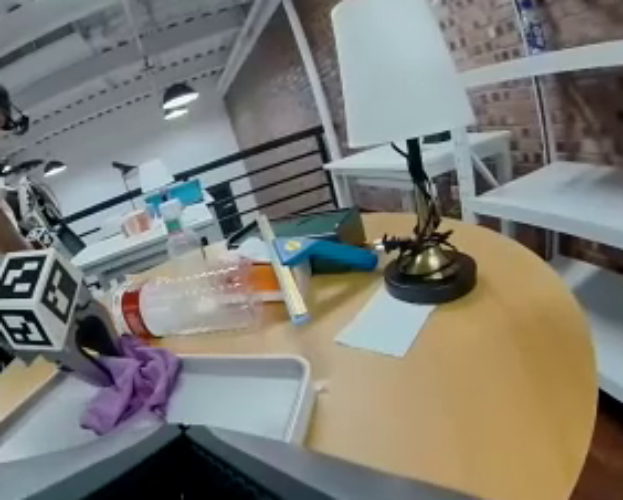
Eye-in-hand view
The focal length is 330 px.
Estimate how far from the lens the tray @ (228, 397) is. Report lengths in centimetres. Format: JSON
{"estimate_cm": 32.7}
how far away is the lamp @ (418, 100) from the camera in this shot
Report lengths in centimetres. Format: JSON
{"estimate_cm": 36.4}
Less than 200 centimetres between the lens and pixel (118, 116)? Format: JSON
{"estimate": false}
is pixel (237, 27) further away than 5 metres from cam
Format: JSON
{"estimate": false}
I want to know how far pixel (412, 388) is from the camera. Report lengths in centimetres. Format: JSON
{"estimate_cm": 32.0}
